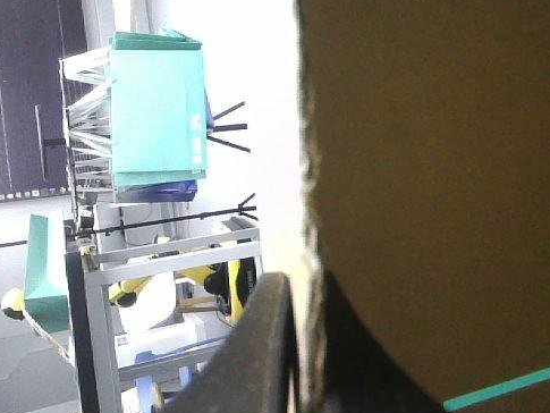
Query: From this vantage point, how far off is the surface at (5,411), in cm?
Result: ~505.4 cm.
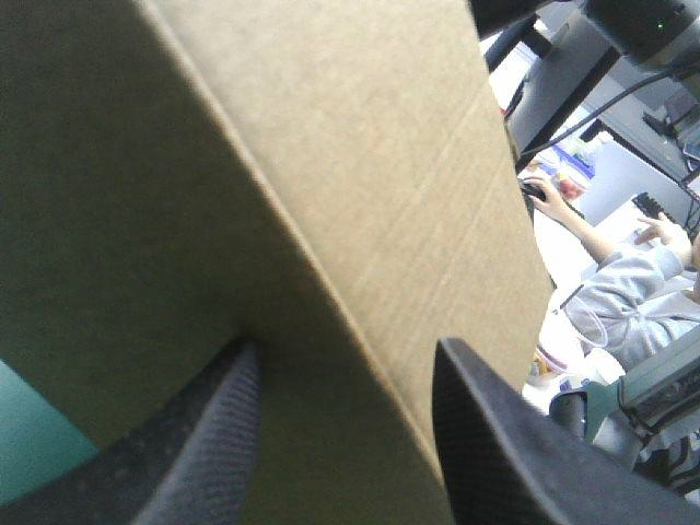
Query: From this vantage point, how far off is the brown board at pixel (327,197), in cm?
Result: ~11.5 cm.
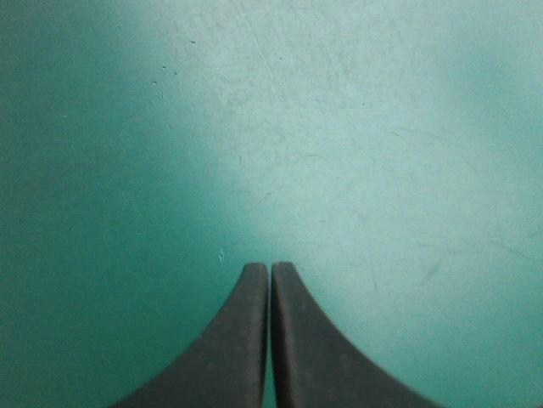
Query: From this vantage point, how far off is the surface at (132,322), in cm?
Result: ~27.8 cm.
